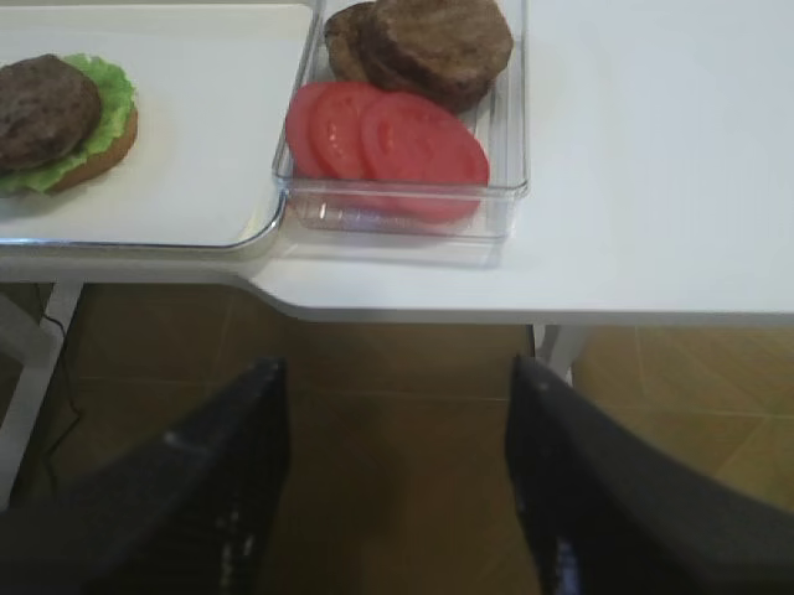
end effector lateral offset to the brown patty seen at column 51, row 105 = 20.3 cm to the left
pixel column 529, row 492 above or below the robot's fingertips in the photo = below
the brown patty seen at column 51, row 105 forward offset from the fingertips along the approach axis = 26.8 cm
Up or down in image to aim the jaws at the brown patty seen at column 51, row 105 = up
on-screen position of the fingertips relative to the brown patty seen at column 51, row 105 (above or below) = below
